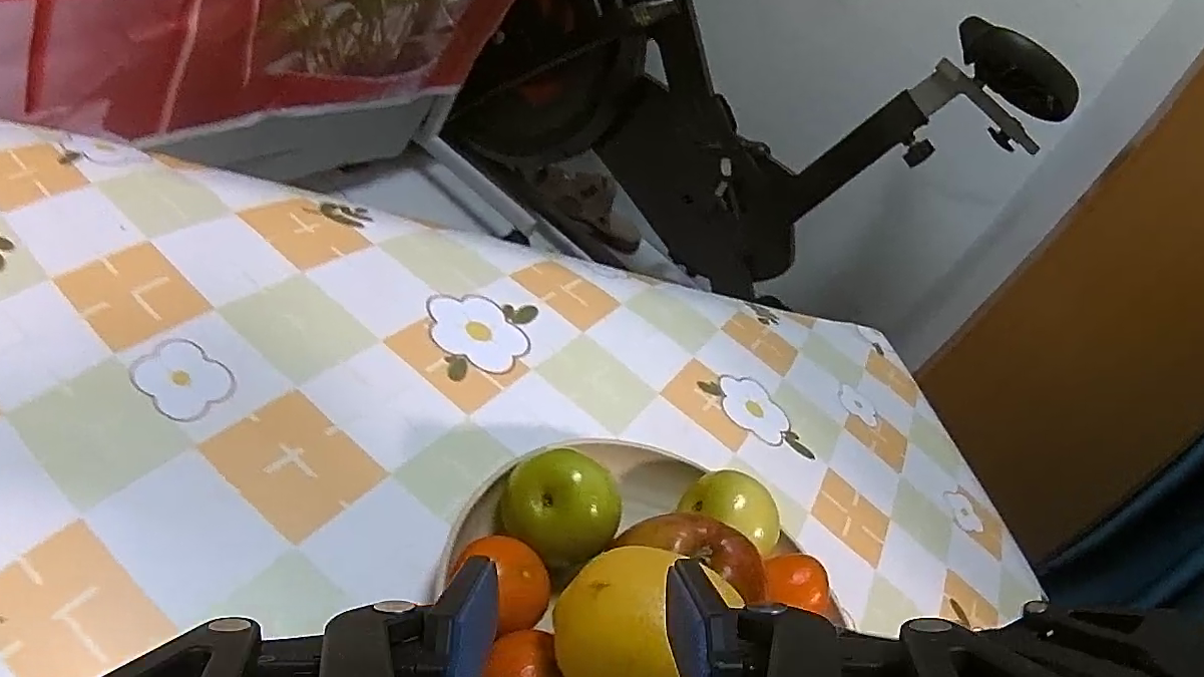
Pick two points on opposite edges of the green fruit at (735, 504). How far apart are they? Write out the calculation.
True size ≈ 4.3 cm
Endpoints: (693, 482), (779, 528)
Size in pixels = √((779 - 693)² + (528 - 482)²) = 98 px
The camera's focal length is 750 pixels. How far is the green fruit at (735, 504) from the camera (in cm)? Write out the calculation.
Distance = focal length · true size / size in pixels = 750 · 4.3 / 98 = 32.9 cm
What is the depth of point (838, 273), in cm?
143.7
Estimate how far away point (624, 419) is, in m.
0.38
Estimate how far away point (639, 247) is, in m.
1.54
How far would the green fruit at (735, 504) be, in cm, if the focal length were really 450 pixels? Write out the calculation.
Distance = focal length · true size / size in pixels = 450 · 4.3 / 98 = 19.7 cm
